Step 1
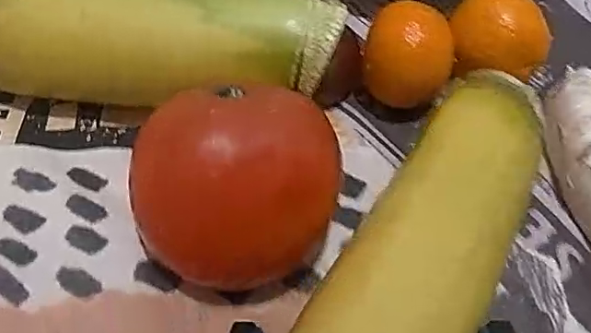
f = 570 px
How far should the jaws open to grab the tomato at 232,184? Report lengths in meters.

The tomato at 232,184: about 0.047m.

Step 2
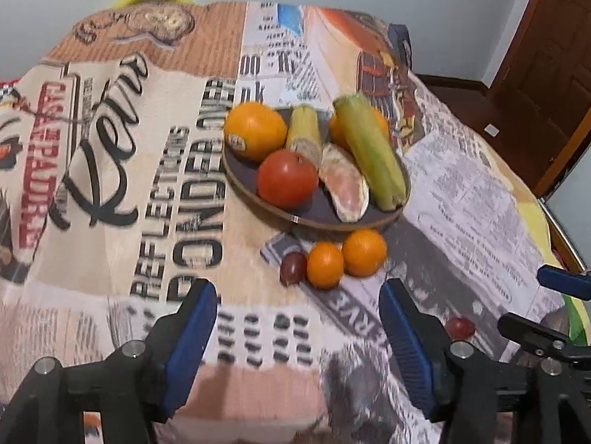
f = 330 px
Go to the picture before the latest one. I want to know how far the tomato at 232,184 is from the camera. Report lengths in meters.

Its depth is about 0.111m.

